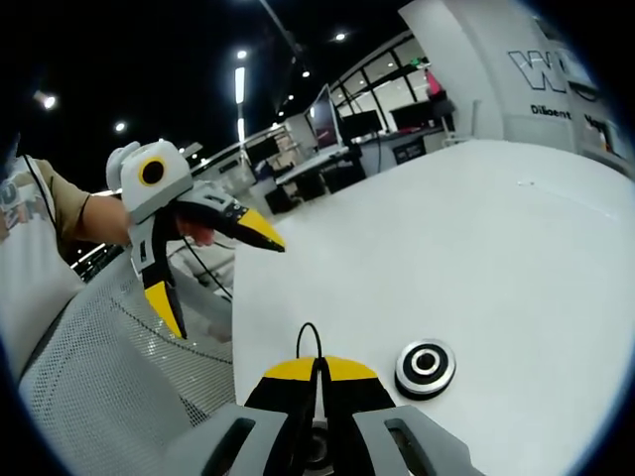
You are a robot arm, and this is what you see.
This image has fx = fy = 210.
Prompt: Estimate the extra distance from the camera to the surface at (206, 93) compared with the surface at (346, 156).
A: 3 ft B: 8 ft C: 14 ft D: 5 ft
Response: D

Prompt: Estimate the extra distance from the camera to the surface at (276, 131) compared with the surface at (170, 319).
A: 13 ft B: 28 ft
Response: A

Prompt: Estimate the extra distance from the camera to the surface at (210, 101) compared with the surface at (421, 239).
A: 7 ft B: 74 ft C: 15 ft D: 34 ft
Response: A

Prompt: What's the z-distance of the surface at (281, 197) from the camera?
A: 36 ft B: 11 ft C: 6 ft D: 20 ft
Response: B

Prompt: Give me the direct distance from the surface at (276, 131) to the surface at (281, 197).
A: 7 ft B: 13 ft C: 3 ft D: 25 ft
Response: A

Prompt: Give me the direct distance from the surface at (346, 156) to the surface at (206, 93).
A: 5 ft B: 10 ft C: 7 ft
Response: B

Prompt: need distance the surface at (170, 319) to the surface at (421, 239)
A rough figure will do.
Response: 1 ft.

